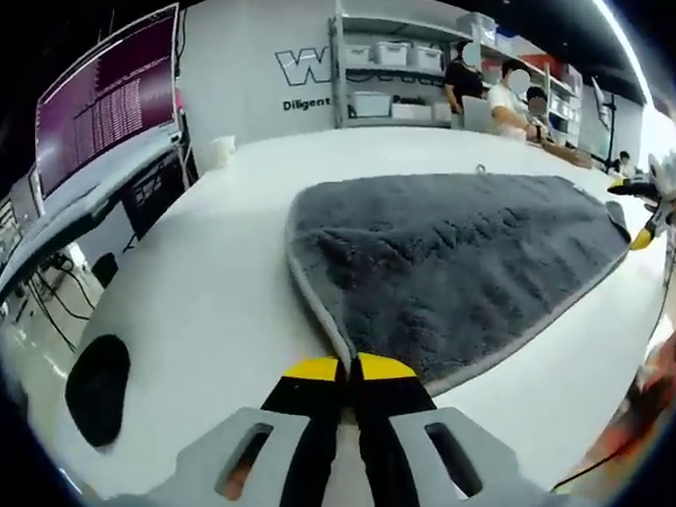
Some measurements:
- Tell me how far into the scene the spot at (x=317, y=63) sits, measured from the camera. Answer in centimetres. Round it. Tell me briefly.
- Close to 197 centimeters.
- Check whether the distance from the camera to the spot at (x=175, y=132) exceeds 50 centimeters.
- No.
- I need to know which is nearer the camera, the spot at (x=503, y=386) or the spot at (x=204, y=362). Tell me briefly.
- The spot at (x=503, y=386) sits closer.
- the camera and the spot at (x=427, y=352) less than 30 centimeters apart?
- Yes.
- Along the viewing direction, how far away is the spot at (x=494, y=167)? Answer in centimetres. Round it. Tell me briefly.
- 42 centimeters.
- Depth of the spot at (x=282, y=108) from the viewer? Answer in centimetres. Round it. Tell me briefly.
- Maybe 222 centimeters.
